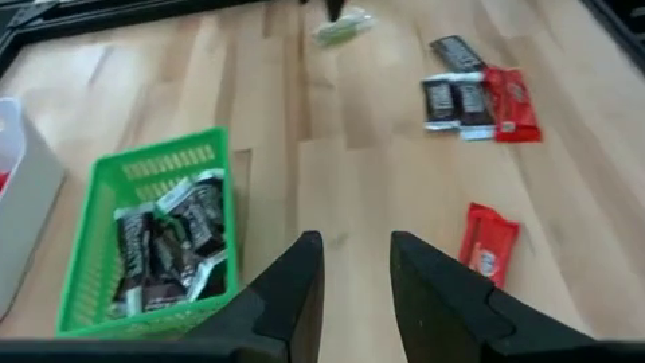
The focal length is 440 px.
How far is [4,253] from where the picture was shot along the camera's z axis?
337 mm

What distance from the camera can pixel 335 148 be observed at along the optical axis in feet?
1.289

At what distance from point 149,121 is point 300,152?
18.1 centimetres

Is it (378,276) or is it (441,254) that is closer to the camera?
(441,254)

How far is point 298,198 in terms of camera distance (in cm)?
36.4

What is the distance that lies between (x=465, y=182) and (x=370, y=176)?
0.251 ft

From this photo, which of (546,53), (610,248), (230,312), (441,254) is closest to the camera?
(230,312)

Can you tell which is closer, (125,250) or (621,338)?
(621,338)

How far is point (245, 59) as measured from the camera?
50.5 cm

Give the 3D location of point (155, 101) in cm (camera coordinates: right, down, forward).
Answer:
(-18.8, -9.0, 48.3)

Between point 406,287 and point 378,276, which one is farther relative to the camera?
point 378,276

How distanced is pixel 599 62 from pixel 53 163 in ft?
1.735

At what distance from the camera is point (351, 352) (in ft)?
0.914

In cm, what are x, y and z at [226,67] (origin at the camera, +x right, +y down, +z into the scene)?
(-11.2, -13.2, 50.1)

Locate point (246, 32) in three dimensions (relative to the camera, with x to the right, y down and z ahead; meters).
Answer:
(-0.096, -0.187, 0.542)

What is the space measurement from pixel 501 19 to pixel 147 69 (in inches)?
16.48

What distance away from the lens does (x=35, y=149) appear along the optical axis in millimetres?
387

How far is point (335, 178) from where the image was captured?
0.371 meters

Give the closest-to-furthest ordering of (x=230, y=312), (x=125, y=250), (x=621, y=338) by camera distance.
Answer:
(x=230, y=312), (x=621, y=338), (x=125, y=250)

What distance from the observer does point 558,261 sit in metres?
0.295

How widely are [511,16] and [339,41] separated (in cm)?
19.2

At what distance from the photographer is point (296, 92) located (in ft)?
1.484

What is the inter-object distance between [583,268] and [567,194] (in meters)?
0.061
